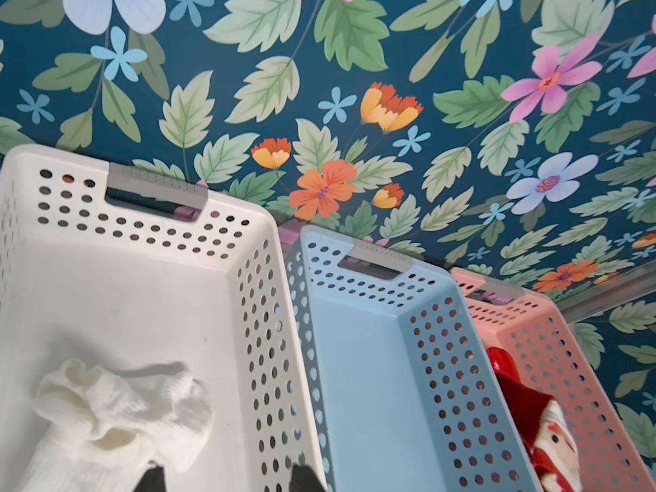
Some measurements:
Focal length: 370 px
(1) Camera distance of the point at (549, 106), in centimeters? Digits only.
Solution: 41.9
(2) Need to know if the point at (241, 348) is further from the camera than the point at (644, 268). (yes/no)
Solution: no
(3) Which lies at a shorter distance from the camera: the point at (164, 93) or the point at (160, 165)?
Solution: point at (164, 93)
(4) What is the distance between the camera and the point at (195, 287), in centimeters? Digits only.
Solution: 32.4
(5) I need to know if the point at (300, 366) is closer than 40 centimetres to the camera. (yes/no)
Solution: yes
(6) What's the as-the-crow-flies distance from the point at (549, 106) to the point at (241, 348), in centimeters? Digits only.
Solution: 36.0
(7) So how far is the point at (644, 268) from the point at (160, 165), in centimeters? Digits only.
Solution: 77.1
